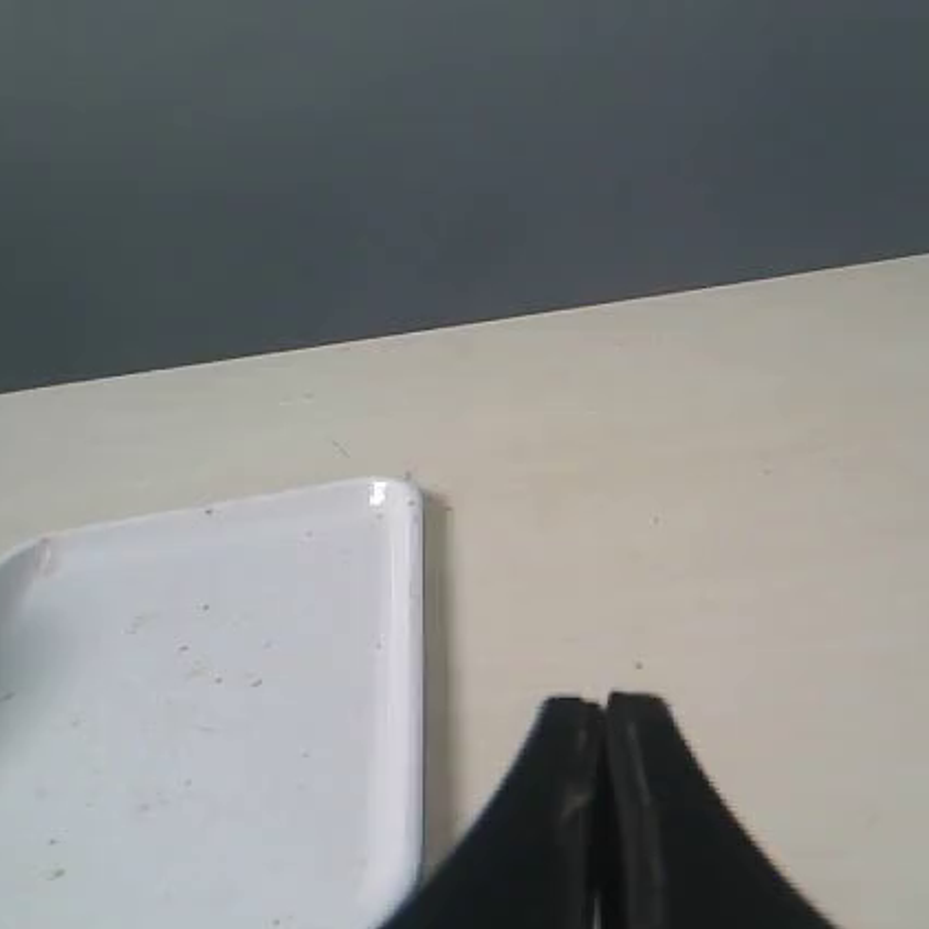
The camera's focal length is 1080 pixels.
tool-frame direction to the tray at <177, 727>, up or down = down
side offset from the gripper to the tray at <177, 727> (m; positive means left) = +0.154
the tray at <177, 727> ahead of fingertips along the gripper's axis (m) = 0.241
